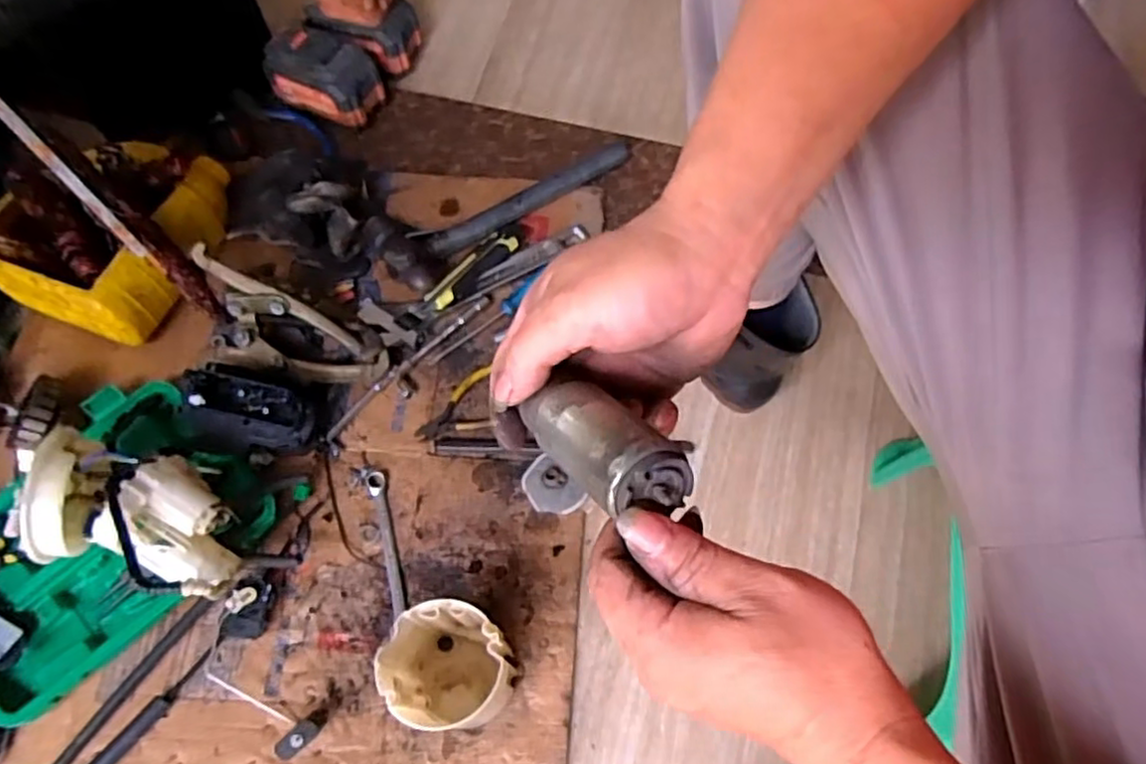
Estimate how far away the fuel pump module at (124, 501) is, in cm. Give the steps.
Opposite edges: (10, 513), (243, 564)
True size ≈ 20.8 cm
Apparent size = √((243 - 10)² + (564 - 513)²) = 239 px
Focal length ≈ 690 px
Distance = focal length · true size / apparent size = 690 · 20.8 / 239 = 60.1 cm
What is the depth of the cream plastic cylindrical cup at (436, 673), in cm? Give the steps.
Opposite edges: (372, 667), (516, 668)
True size ≈ 12.6 cm
Apparent size = √((516 - 372)² + (668 - 667)²) = 144 px
Distance = focal length · true size / apparent size = 690 · 12.6 / 144 = 60.4 cm
